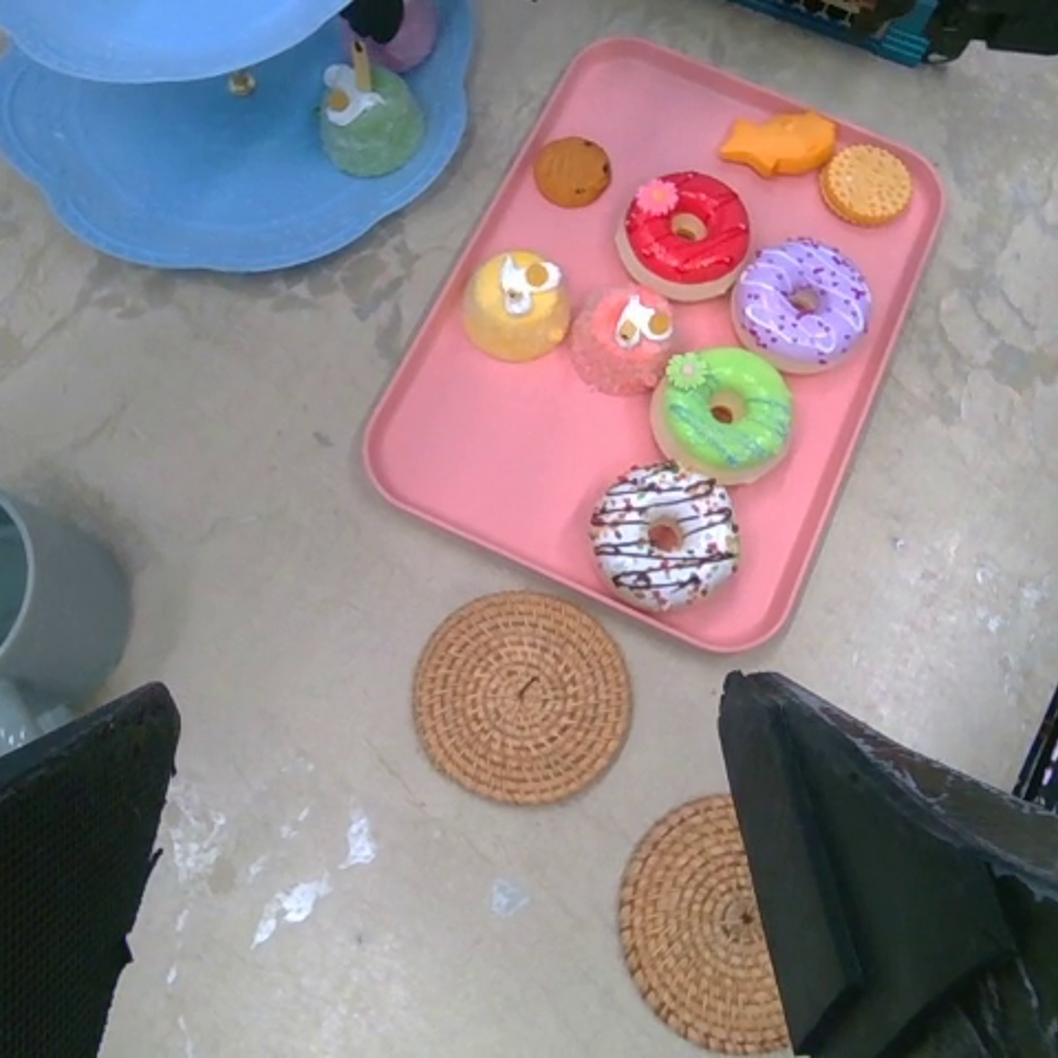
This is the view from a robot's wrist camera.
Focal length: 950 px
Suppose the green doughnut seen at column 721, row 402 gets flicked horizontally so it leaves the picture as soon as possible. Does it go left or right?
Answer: right
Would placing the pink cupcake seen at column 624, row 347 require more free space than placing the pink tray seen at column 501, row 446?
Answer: no
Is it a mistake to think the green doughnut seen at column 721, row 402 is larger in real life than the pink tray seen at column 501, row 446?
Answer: yes
